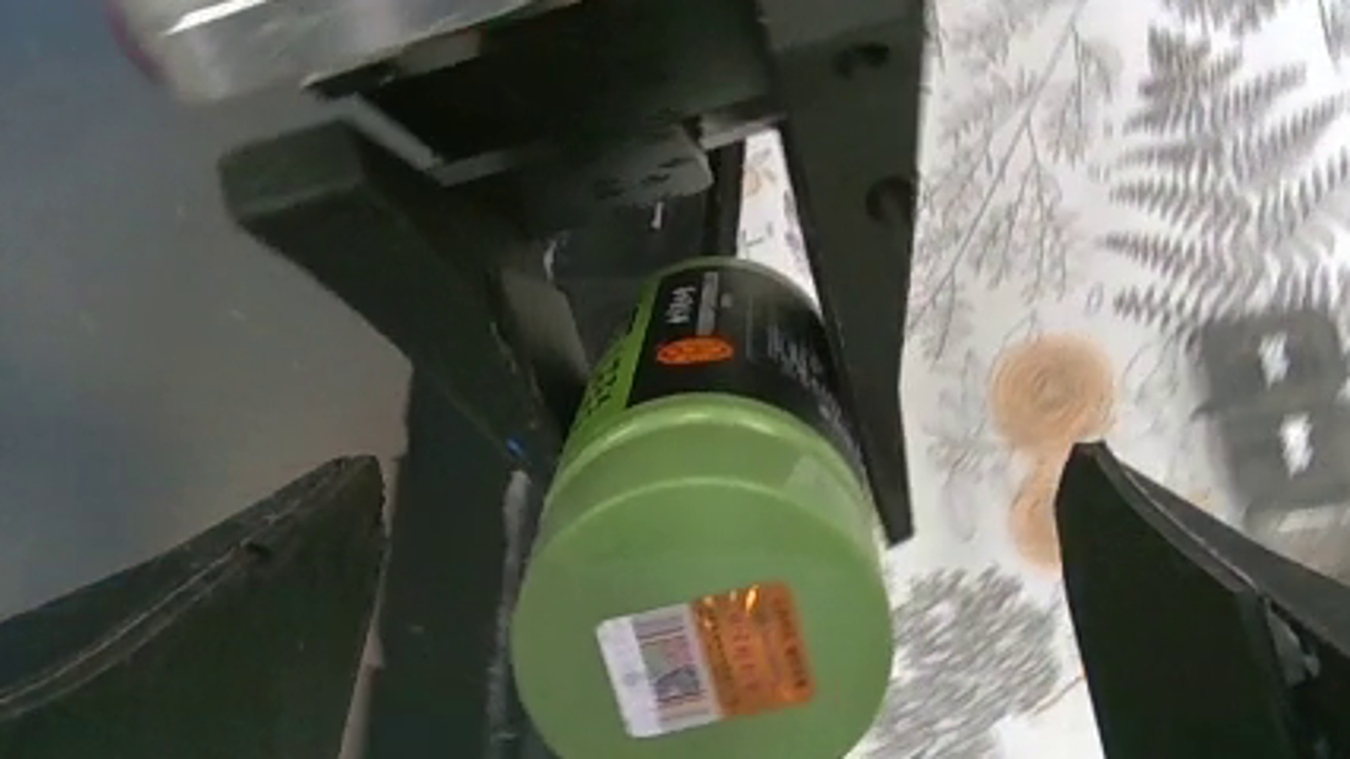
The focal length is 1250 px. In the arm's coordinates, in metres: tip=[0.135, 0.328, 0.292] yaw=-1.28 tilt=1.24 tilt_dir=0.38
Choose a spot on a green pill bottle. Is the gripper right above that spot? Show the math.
Green pill bottle: pixel (703, 634)
Going straight down, the gripper lands at: (736, 493)
Gap right in the image ≈ -0.007 m
Gap up in the image ≈ -0.016 m
Image right, in the arm's axes = (cos(yaw), sin(yaw)) = (cos(-1.28), sin(-1.28)) = (0.287, -0.958)
Image up, in the arm's axes = (-sin(yaw), cos(yaw)) = (0.958, 0.287)
Move = gap right × image right + gap up × image up = -0.007 × (0.287, -0.958) + (-0.016) × (0.958, 0.287) = (-0.017, 0.002) m
Target = tip + move = (0.135, 0.328) + (-0.017, 0.002) = (0.118, 0.330) m
Length of the move = √((-0.017)² + 0.002²) = 0.017 m
Lined up (within 0.02 m)? 0.017 < 0.02, so yes
